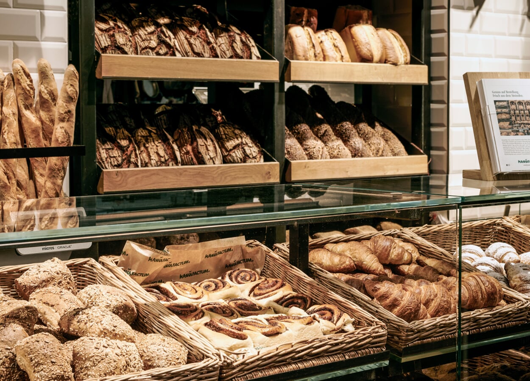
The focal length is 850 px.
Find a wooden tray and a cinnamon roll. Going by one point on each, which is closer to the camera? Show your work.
Wooden tray: pixel (188, 176), depth ~ 235.5 cm
Cinnamon roll: pixel (265, 332), depth ~ 153.5 cm
Compare the depths: 153.5 < 235.5
Closer: cinnamon roll
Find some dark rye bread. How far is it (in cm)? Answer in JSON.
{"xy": [316, 122], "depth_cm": 268.2}
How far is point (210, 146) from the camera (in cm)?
243.8
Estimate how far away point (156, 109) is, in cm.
255.2
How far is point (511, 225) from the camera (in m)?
1.807
